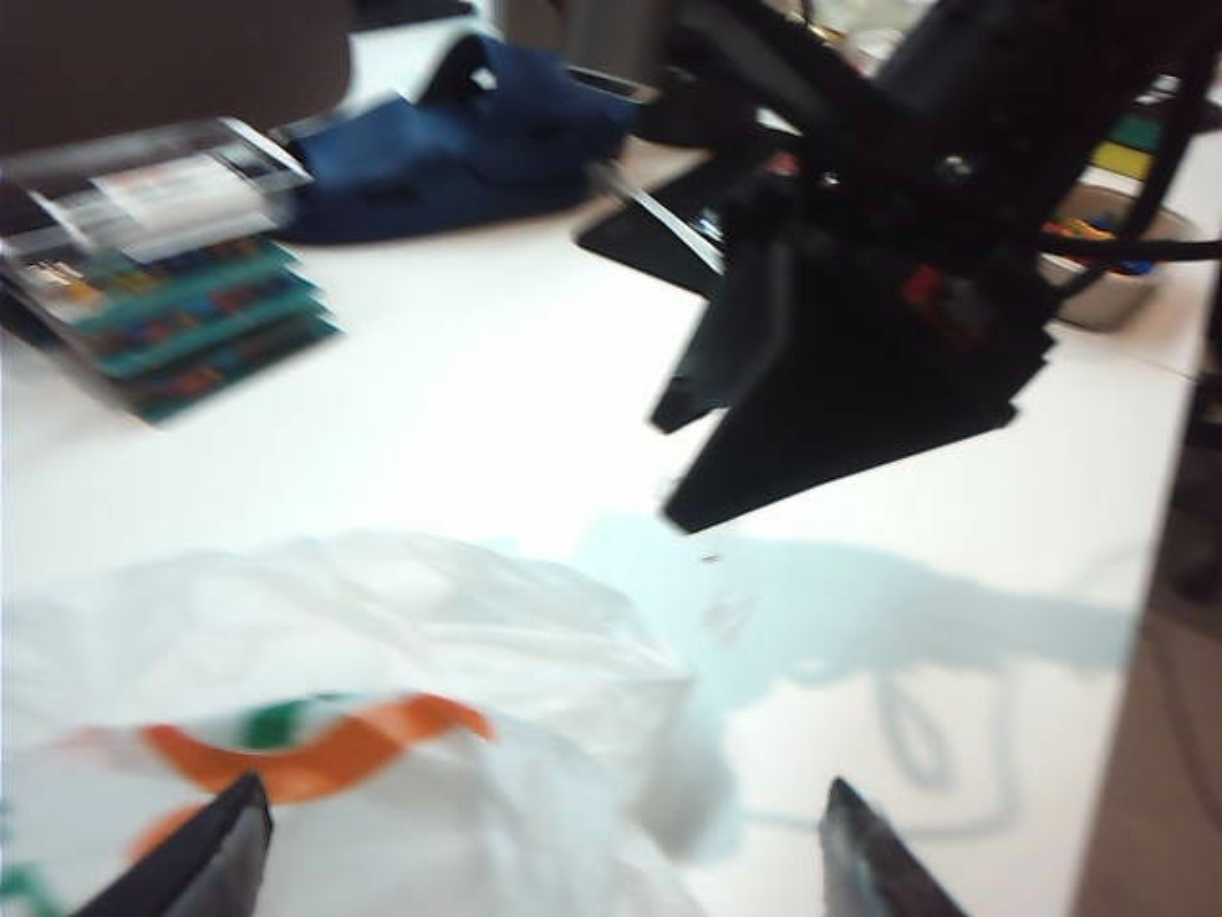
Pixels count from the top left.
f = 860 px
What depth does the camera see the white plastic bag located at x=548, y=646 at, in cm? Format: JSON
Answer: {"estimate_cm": 38.3}
